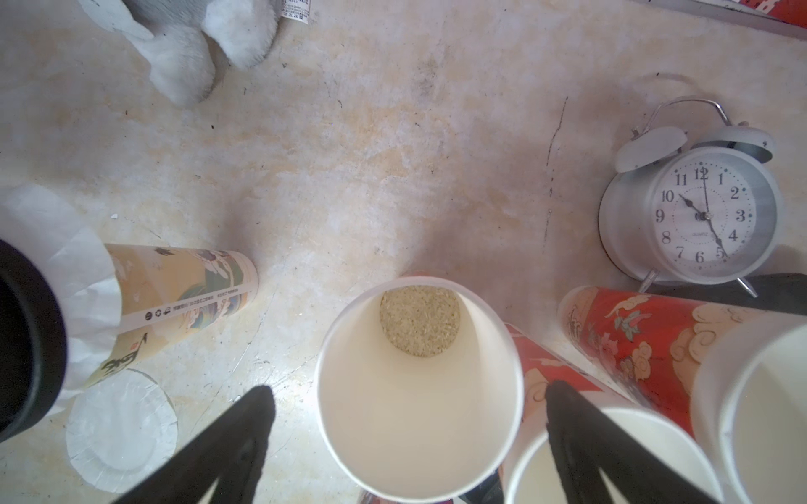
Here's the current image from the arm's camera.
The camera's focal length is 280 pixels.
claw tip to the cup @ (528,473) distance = 7cm
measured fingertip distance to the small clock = 28cm
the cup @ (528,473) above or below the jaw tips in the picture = below
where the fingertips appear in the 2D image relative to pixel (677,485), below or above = above
